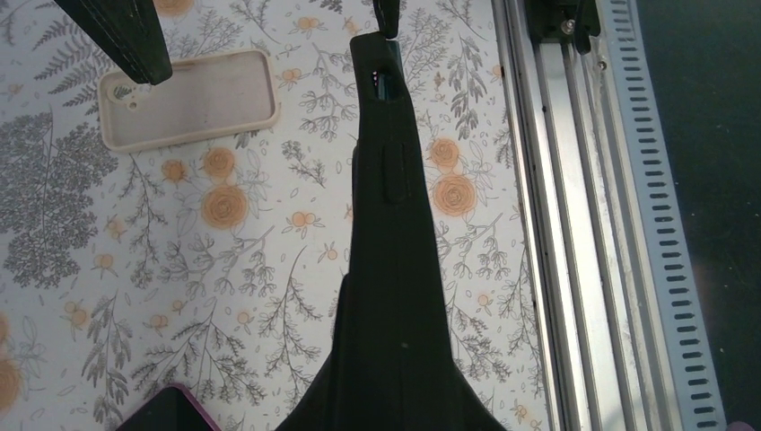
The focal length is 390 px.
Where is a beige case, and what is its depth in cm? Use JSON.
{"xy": [214, 101], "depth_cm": 35.3}
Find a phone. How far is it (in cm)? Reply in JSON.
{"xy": [172, 412], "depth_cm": 29.4}
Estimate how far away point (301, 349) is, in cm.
31.8
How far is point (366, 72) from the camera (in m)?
0.105
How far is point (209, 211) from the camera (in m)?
0.334
